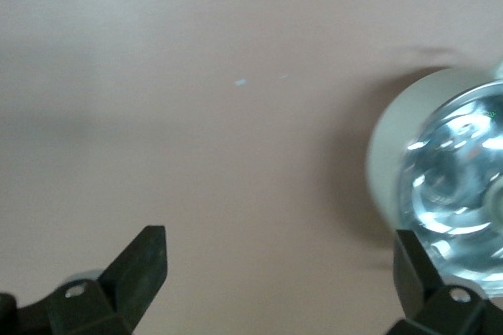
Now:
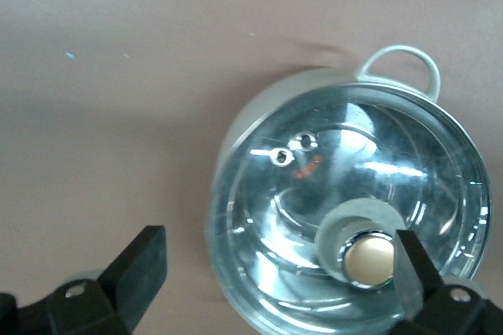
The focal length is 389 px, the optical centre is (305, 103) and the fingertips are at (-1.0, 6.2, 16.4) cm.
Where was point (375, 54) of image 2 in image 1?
out of view
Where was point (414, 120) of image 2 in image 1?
out of view
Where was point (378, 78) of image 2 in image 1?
out of view
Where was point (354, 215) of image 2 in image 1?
out of view
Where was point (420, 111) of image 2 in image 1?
out of view
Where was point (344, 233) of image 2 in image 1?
out of view
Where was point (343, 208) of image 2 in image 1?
out of view
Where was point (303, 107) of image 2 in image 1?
[459, 104]
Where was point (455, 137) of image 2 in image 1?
out of view
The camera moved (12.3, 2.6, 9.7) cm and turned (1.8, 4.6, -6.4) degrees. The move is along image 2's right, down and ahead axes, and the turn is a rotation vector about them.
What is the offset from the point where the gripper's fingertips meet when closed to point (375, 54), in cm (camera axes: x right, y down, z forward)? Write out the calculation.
In image 1: out of view, so can't triangulate
Depth by eye ≈ 31.4 cm
Right of the camera = (x - centre x) · depth / focal length = (375 - 305) · 31.4 / 389 = 5.7 cm
Down from the camera = (y - centre y) · depth / focal length = (54 - 103) · 31.4 / 389 = -4.0 cm
From the fingertips = (right, down, depth) - fingertips = (5.7, -4.0, 31.4) - (-1.0, 6.2, 16.4) = (6.7, -10.2, 15.0) cm
If I closed now, would that point be between the fingertips? no
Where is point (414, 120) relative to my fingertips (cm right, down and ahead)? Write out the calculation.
In image 1: out of view, so can't triangulate
Depth by eye ≈ 33.6 cm
Right of the camera = (x - centre x) · depth / focal length = (414 - 305) · 33.6 / 389 = 9.4 cm
Down from the camera = (y - centre y) · depth / focal length = (120 - 103) · 33.6 / 389 = 1.5 cm
From the fingertips = (right, down, depth) - fingertips = (9.4, 1.5, 33.6) - (-1.0, 6.2, 16.4) = (10.4, -4.7, 17.2) cm
If I closed now, would that point be between the fingertips? no
